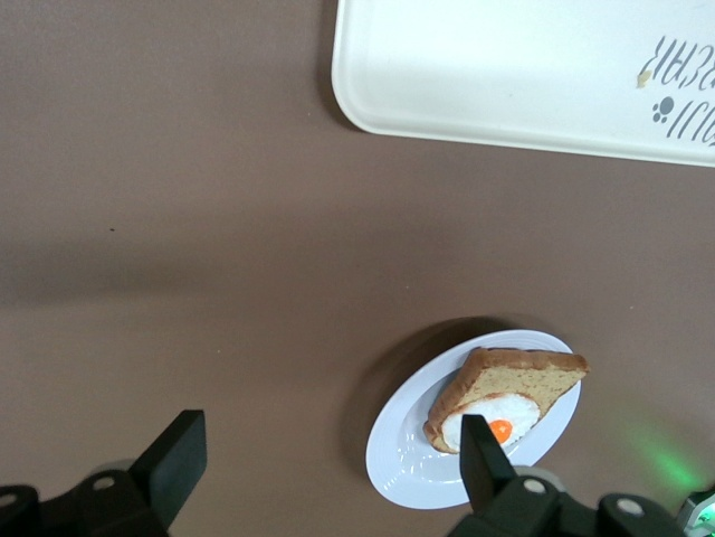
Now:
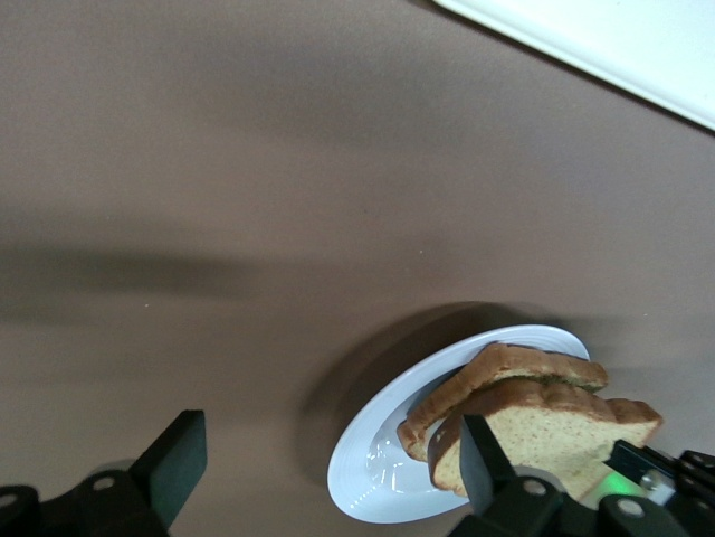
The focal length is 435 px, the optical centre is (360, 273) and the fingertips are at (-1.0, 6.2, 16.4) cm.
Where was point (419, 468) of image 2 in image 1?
[444, 459]
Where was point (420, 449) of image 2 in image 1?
[442, 442]
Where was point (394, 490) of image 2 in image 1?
[425, 480]
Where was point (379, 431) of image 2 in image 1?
[402, 427]
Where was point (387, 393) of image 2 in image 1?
[399, 395]
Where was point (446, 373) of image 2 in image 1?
[449, 376]
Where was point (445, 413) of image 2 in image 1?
[453, 409]
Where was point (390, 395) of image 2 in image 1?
[403, 396]
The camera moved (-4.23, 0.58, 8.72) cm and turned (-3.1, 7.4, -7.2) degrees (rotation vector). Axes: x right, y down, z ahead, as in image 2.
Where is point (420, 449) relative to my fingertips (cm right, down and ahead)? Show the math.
Same point in image 1: (442, 442)
Lens distortion: small
Without the rotation = (442, 442) rotated by (3.1, -7.4, 7.2) degrees = (364, 419)
Parallax in x = 364 - 420 = -56 px
Pixels from centre = 364 - 360 = 4 px
Depth = (focal length * move right - pixels from centre * move ahead) / parallax = (435 * (-4.23) - 4 * 8.72) / (-56) = (-1840.05 - 34.88) / (-56) = -1874.93 / (-56) = 33.5 cm
Right of the camera = (x - centre x) * depth / focal length = (420 - 360) * 33.5 / 435 = 4.6 cm
Down from the camera = (y - centre y) * depth / focal length = (449 - 273) * 33.5 / 435 = 13.6 cm
Offset = (right, down, depth) - fingertips = (4.6, 13.6, 33.5) - (-1.0, 6.2, 16.4) = (5.6, 7.4, 17.1) cm
Would closing now pinch that exact spot? no
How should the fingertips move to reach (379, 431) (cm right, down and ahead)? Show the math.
Same point in image 1: (402, 427)
Lens distortion: small
Without the rotation = (402, 427) rotated by (3.1, -7.4, 7.2) degrees = (328, 401)
Parallax in x = 328 - 379 = -51 px
Pixels from centre = 328 - 360 = -32 px
Depth = (focal length * move right - pixels from centre * move ahead) / parallax = (435 * (-4.23) - (-32) * 8.72) / (-51) = (-1840.05 - (-279.04)) / (-51) = -1561.01 / (-51) = 30.6 cm
Right of the camera = (x - centre x) * depth / focal length = (379 - 360) * 30.6 / 435 = 1.3 cm
Down from the camera = (y - centre y) * depth / focal length = (431 - 273) * 30.6 / 435 = 11.1 cm
Offset = (right, down, depth) - fingertips = (1.3, 11.1, 30.6) - (-1.0, 6.2, 16.4) = (2.3, 4.9, 14.2) cm
Would closing now pinch that exact spot? no
